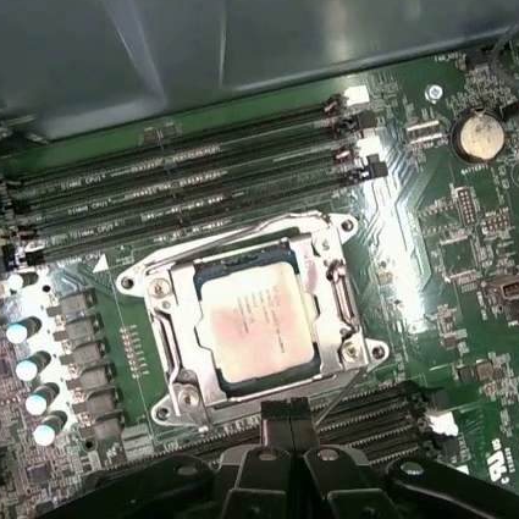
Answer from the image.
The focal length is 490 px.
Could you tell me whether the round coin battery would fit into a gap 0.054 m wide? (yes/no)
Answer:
yes
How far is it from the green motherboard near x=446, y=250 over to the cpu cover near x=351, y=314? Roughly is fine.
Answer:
Estimated: 0.05 m.
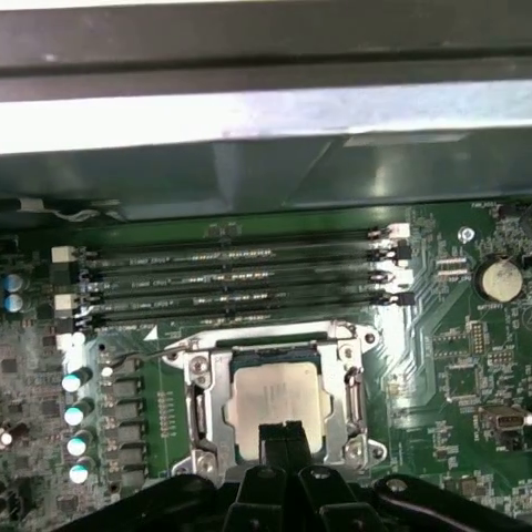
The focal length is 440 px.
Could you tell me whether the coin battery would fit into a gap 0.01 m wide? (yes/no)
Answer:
no
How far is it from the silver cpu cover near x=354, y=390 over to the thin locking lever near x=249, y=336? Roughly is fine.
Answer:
Estimated: 0.06 m.
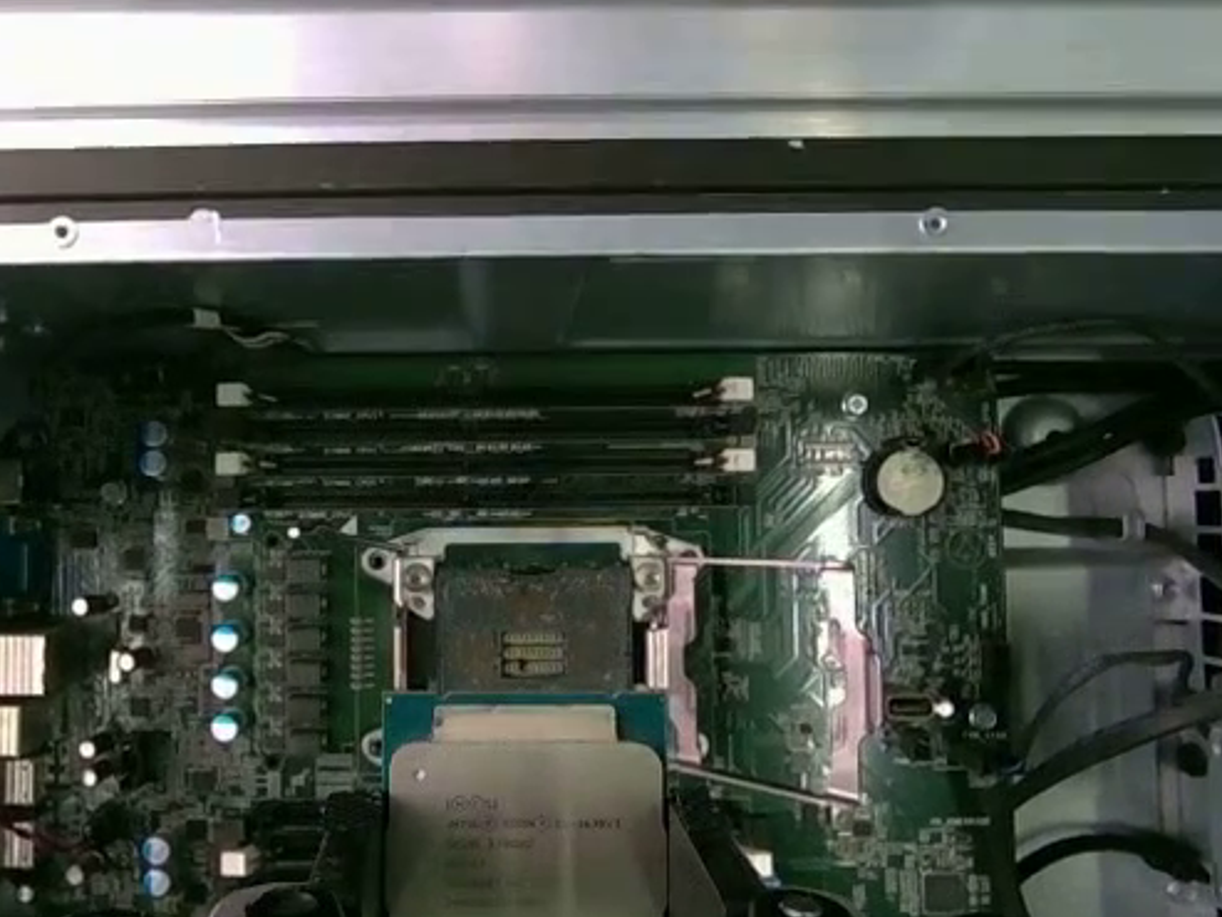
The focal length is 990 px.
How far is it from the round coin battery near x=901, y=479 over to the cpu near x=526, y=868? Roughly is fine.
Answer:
Estimated: 0.19 m.
